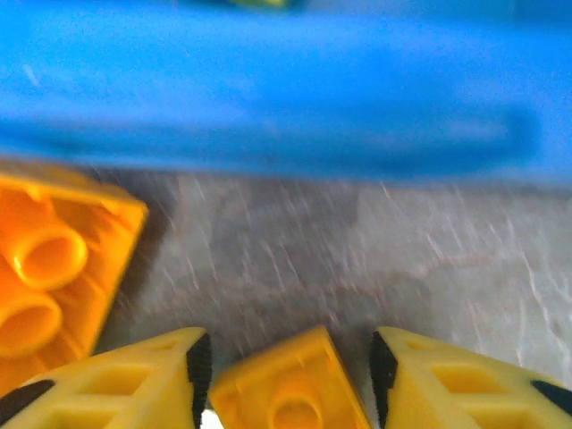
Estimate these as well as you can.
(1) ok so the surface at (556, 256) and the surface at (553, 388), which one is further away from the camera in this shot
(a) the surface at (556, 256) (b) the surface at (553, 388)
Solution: (a)
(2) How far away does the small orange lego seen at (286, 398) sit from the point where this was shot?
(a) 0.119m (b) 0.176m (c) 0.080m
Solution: (c)
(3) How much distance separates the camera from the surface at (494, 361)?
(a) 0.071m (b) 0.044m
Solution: (a)
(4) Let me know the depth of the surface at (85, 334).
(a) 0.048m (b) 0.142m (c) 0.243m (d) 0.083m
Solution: (d)
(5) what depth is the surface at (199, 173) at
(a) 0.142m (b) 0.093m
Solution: (b)
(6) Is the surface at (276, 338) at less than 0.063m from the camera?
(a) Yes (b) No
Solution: (b)
